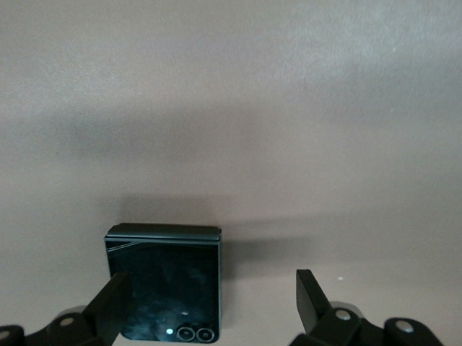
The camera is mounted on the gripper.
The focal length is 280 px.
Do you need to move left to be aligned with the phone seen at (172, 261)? Yes.
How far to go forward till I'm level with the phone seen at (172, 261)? 0.006 metres.
